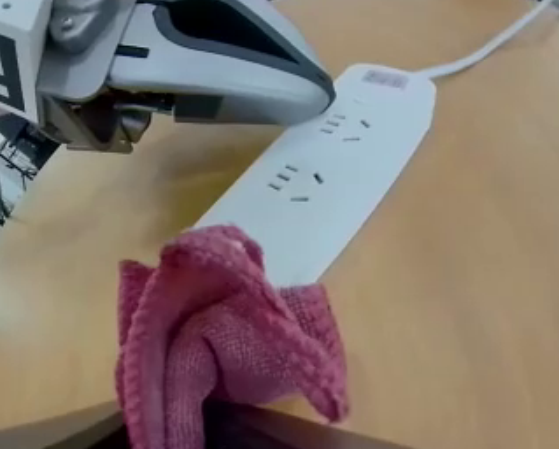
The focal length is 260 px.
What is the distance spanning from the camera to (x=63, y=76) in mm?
86

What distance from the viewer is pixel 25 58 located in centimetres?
6.4

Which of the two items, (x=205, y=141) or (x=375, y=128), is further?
(x=205, y=141)

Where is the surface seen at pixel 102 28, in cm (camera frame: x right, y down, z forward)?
(-7.1, -9.5, 9.2)

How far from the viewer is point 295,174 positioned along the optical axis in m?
0.164

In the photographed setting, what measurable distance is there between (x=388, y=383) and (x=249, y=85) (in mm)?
138

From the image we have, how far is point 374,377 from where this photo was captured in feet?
0.336

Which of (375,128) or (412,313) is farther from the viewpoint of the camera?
(375,128)

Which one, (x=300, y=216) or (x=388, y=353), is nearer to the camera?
(x=388, y=353)

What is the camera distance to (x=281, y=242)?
0.463 ft

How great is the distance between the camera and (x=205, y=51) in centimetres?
11.2

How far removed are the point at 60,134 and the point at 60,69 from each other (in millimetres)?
48

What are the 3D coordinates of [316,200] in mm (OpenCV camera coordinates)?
(20, -13, 151)

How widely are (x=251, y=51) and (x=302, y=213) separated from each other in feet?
0.276

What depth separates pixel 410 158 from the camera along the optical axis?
15.6 centimetres

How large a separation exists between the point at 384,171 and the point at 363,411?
0.117 meters

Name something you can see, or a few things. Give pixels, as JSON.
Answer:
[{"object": "bunched pink cloth", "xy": [205, 351]}]

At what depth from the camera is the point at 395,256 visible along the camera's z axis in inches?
5.12
